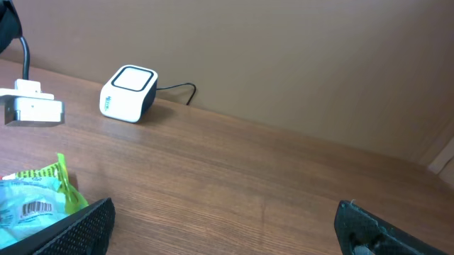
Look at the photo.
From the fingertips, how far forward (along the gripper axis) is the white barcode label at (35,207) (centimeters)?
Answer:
9.9 centimeters
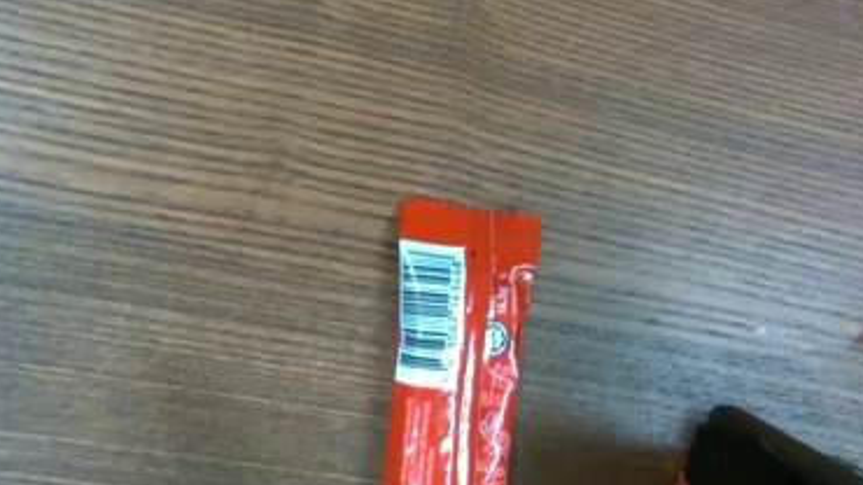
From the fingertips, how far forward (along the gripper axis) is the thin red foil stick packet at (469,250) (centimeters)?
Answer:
8.2 centimeters
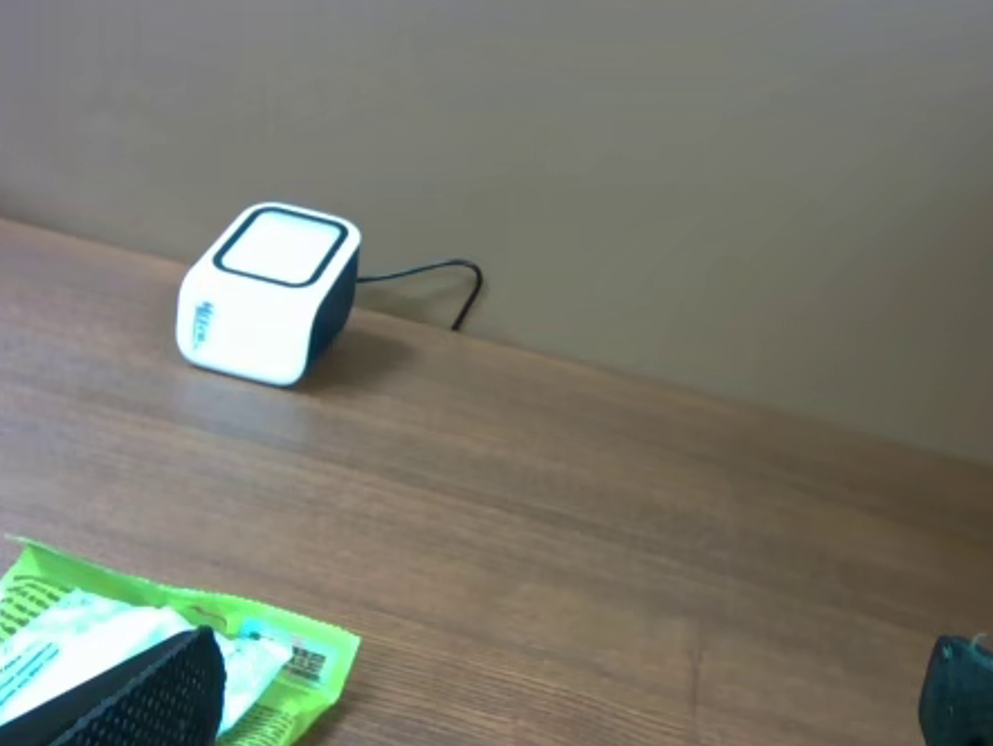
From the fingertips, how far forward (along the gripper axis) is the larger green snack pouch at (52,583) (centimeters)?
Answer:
15.0 centimeters
